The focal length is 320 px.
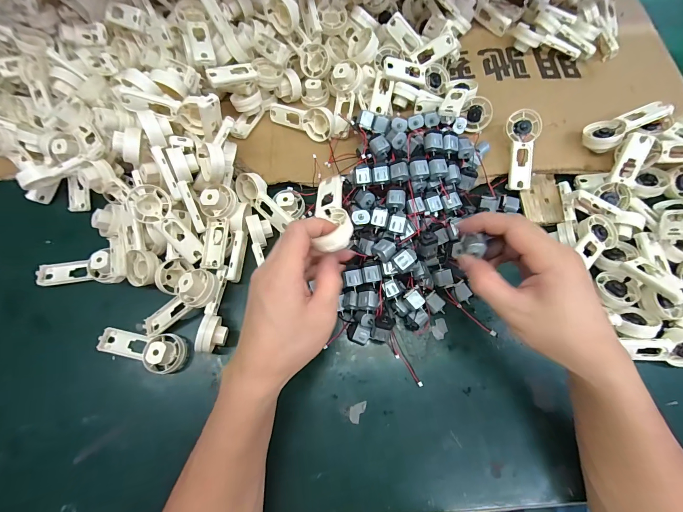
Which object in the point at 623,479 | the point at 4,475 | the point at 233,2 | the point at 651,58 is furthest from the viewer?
the point at 651,58

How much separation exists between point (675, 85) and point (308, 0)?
1.624 ft

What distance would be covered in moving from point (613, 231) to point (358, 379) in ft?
1.068

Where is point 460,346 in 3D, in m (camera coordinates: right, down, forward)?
(0.129, 0.098, 0.344)

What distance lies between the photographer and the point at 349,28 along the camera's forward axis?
1.374ft

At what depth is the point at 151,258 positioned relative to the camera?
1.155 ft

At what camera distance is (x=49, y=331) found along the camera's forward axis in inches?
13.94

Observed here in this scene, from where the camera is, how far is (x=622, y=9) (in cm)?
48.6

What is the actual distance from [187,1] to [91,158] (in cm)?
22.4

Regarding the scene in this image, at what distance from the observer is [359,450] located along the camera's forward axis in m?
0.312

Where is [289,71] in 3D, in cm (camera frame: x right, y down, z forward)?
(-6.8, -24.1, 41.5)

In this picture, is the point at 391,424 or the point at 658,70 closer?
the point at 391,424

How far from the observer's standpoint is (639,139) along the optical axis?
0.349 m

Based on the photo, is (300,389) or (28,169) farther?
(28,169)

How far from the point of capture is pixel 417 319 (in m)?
0.338

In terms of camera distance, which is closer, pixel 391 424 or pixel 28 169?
pixel 391 424

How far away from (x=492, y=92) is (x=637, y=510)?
456 millimetres

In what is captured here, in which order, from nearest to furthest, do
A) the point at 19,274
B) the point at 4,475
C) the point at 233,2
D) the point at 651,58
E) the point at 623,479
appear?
1. the point at 623,479
2. the point at 4,475
3. the point at 19,274
4. the point at 233,2
5. the point at 651,58

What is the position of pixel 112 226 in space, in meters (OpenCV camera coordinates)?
(-0.260, -0.033, 0.360)

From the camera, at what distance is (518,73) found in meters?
0.443

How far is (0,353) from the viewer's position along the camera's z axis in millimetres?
348

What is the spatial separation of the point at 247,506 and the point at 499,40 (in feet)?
2.073

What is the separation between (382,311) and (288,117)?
0.909ft
